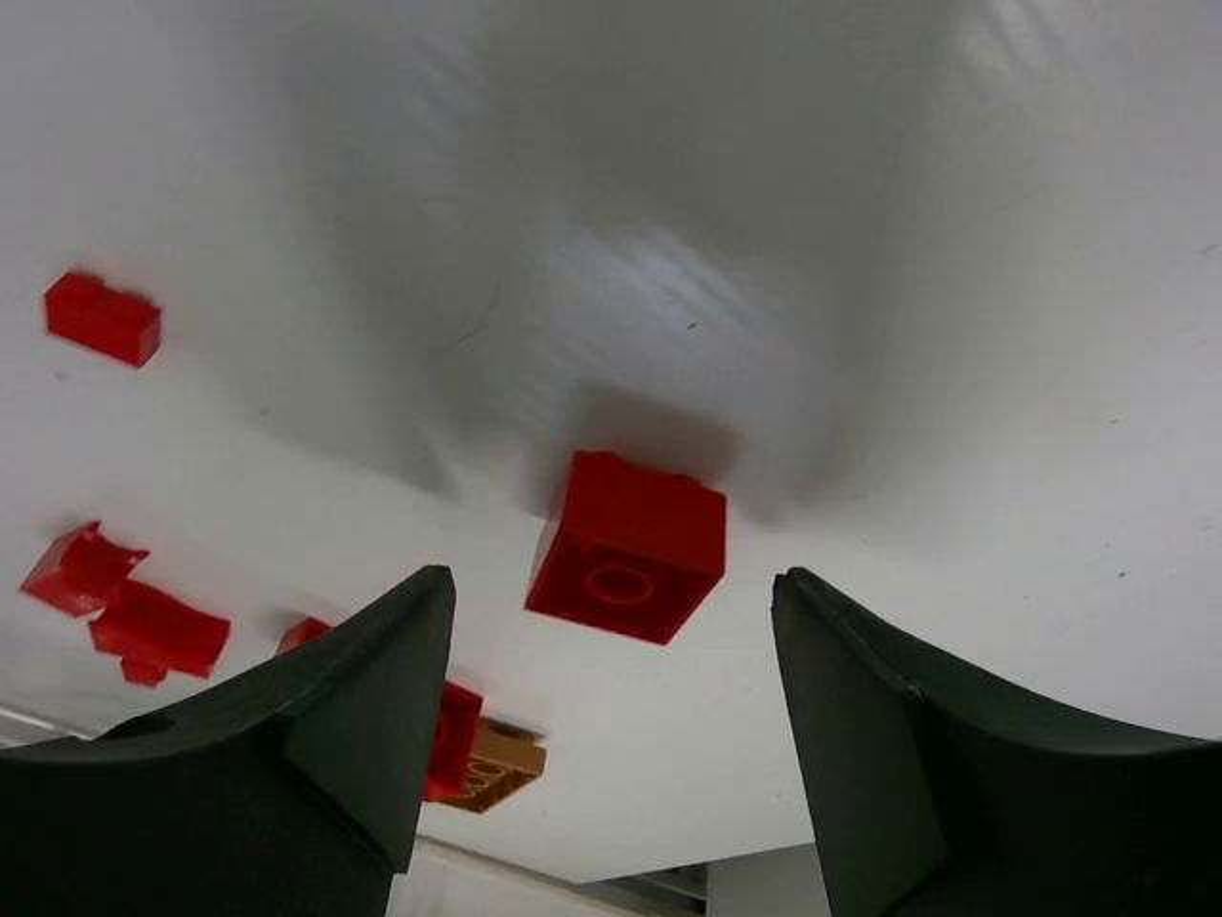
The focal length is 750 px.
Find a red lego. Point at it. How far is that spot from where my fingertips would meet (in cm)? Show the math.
Where the fingertips would meet: at (610, 577), depth ≈ 14.9 cm
Red lego: at (627, 547), depth ≈ 13.4 cm
Ahead = object depth − fingertip depth = 13.4 − 14.9 = -1.5 cm
Right of the fingertips ≈ 0.3 cm
Down from the fingertips ≈ -0.7 cm
Total distance = √(ahead² + right² + down²) = √((-1.5)² + 0.3² + (-0.7)²) = 1.7 cm
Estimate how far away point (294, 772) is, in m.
0.075
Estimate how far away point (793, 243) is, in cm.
11.1
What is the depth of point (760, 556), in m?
0.172
